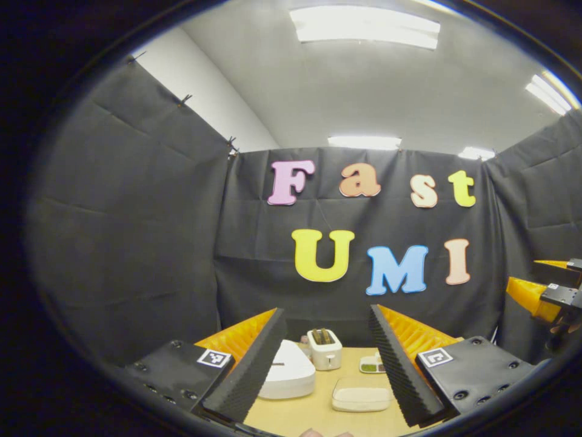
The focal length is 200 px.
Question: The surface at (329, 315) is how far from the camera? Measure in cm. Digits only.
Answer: 85.0

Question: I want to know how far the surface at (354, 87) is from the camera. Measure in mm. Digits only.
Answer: 1630

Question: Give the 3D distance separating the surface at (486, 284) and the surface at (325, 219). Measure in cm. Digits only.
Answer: 98.2

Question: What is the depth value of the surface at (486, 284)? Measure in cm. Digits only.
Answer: 53.3

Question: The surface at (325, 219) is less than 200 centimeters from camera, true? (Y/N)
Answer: Y

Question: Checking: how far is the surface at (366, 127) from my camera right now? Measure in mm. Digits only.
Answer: 2248

